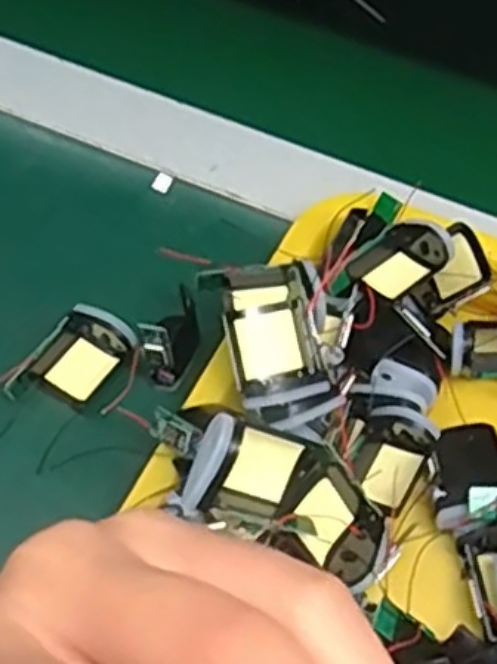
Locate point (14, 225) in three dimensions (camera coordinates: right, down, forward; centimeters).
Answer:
(-12.1, -5.6, 47.8)

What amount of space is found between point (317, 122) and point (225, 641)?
504 millimetres

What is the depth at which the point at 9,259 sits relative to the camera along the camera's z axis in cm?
47.0

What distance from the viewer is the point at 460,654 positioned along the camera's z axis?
0.30 m

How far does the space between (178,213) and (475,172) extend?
0.660 feet

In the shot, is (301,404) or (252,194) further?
(252,194)

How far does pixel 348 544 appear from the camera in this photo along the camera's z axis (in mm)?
354

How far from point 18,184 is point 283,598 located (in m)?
0.39

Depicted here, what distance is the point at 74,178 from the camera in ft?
1.60

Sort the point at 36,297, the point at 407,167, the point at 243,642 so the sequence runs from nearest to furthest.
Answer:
the point at 243,642 < the point at 36,297 < the point at 407,167

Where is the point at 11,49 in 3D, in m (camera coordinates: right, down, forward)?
(-0.141, -0.170, 0.543)

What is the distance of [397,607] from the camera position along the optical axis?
1.079 feet

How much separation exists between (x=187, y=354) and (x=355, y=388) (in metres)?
0.08

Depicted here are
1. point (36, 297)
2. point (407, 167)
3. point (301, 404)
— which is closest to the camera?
point (301, 404)

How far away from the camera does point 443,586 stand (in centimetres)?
34.7

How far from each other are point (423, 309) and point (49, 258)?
196 mm

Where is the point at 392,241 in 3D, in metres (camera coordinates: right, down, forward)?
(0.068, -0.043, 0.409)

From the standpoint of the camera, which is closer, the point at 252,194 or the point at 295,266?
the point at 295,266

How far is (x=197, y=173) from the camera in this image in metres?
0.48

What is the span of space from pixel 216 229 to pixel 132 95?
0.383 feet

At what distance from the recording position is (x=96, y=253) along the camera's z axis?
46.9 cm

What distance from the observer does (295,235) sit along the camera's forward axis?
0.42 metres
